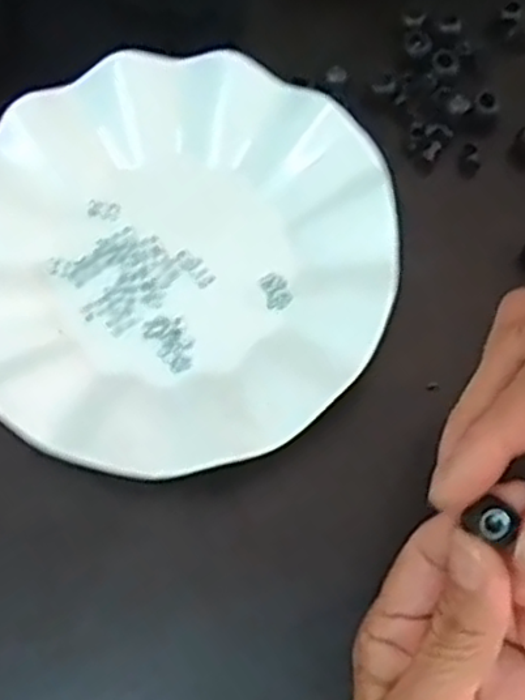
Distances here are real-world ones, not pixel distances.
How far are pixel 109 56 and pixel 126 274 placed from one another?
9.9cm

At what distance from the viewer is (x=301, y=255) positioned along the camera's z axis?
1.200 feet

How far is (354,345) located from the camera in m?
0.339

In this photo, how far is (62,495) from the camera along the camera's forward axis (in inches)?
13.18

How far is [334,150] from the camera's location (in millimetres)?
369

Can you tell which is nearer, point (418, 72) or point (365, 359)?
point (365, 359)

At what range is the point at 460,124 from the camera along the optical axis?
386mm

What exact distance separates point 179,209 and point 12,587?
0.174 m

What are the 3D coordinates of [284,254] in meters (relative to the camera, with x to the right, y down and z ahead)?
(0.009, -0.042, 0.368)

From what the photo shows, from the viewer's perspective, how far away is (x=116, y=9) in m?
0.387

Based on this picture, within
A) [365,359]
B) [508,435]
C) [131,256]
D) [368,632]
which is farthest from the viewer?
[131,256]

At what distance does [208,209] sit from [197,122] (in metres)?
0.040

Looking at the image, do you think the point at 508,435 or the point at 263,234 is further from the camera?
the point at 263,234

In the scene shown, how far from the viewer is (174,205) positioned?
0.378m

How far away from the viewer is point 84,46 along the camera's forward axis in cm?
38.2

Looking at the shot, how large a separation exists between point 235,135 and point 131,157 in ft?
0.156

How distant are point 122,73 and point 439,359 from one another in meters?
0.189

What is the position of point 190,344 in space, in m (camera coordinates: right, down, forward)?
(-0.031, -0.002, 0.356)

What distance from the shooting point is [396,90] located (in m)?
0.389

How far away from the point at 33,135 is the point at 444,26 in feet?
0.641

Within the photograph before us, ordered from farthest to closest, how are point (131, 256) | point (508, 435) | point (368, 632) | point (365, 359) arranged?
point (131, 256)
point (365, 359)
point (368, 632)
point (508, 435)

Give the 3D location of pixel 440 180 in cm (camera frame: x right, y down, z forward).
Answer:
(8.1, -7.7, 38.7)
